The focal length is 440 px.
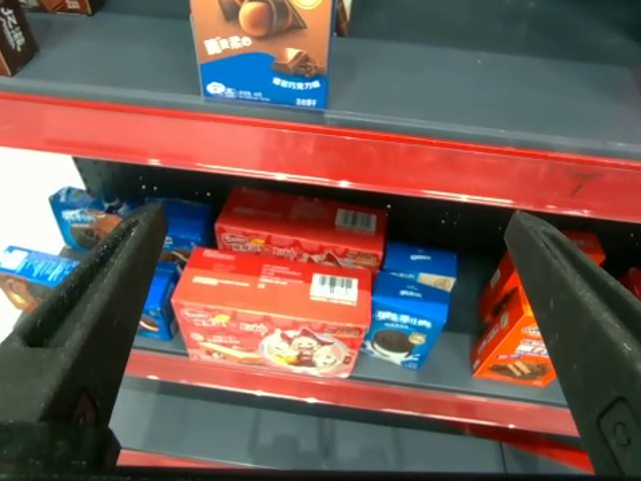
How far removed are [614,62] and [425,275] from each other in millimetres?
298

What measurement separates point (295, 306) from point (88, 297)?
43.2 centimetres

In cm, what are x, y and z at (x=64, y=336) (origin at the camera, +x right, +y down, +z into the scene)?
(-4.8, 1.8, 8.0)

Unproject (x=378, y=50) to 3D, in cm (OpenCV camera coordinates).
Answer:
(5.0, -16.4, 37.9)

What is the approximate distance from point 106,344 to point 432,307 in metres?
0.498

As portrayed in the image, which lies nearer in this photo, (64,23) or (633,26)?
(64,23)

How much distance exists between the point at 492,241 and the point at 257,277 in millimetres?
446

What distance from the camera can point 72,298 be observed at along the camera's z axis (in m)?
0.086

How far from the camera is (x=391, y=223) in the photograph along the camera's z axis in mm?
765

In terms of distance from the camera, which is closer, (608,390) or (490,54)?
(608,390)

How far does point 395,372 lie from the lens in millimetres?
622

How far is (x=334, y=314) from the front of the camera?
1.677 feet

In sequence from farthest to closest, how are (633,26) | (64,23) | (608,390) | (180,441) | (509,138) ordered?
(180,441)
(633,26)
(64,23)
(509,138)
(608,390)

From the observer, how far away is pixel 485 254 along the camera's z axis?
0.758 metres

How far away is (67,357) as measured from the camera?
0.240ft

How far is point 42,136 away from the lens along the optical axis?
1.069 ft

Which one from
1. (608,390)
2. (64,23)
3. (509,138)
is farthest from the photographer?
(64,23)

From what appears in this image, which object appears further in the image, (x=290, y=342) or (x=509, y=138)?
(x=290, y=342)

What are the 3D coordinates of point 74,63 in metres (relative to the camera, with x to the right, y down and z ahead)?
(-0.194, -0.140, 0.336)

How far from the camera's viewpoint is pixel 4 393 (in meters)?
0.066

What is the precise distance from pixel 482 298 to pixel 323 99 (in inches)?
19.74

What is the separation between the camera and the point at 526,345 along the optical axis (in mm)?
553

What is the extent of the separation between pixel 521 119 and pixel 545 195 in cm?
5.7
